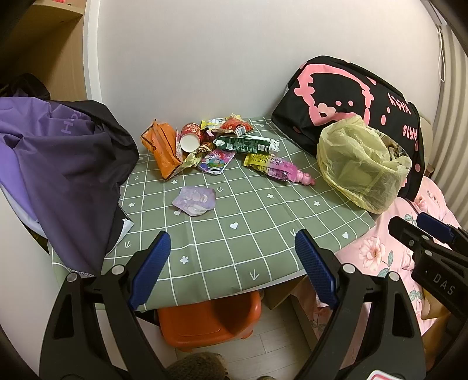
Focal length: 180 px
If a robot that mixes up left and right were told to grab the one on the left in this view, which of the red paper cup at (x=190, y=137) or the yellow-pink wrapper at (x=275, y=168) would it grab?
the yellow-pink wrapper
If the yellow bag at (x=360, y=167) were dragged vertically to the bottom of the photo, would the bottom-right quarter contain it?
yes
